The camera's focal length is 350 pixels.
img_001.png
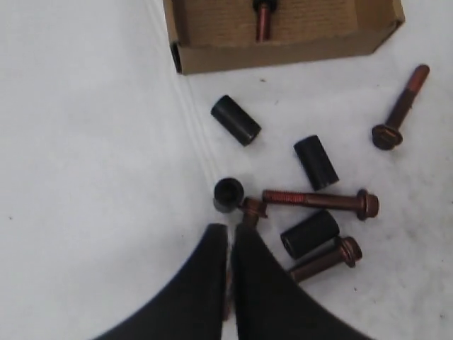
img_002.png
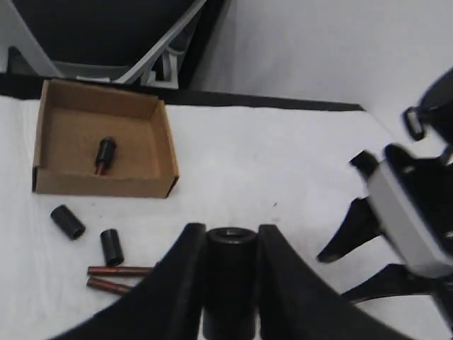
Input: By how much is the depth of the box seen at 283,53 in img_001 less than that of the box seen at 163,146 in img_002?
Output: 23 cm
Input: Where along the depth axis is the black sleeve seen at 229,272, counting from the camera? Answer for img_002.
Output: 11 cm
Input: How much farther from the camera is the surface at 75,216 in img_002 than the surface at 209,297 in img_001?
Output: 29 cm
